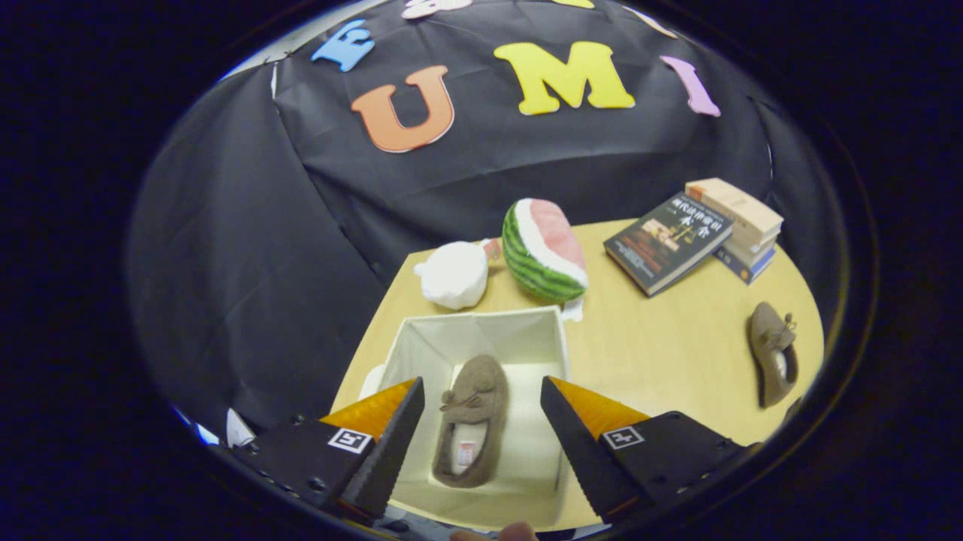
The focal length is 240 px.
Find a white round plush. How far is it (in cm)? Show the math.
Pixel: (453, 273)
Edge pixels: (421, 287), (487, 265)
Size in the image = sqrt((487 - 421)^2 + (287 - 265)^2) = 70 px
Physical size: about 13.8 cm
Depth = focal length * physical size / size in the image = 240 * 13.8 / 70 = 47.3 cm
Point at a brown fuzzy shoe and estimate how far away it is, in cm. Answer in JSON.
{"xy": [476, 399], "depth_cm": 29.7}
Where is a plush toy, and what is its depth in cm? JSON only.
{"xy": [539, 243], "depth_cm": 40.0}
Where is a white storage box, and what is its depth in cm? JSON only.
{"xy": [520, 336], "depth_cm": 28.6}
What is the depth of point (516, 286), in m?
0.511
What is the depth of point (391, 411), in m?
0.093
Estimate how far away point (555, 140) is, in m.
0.549
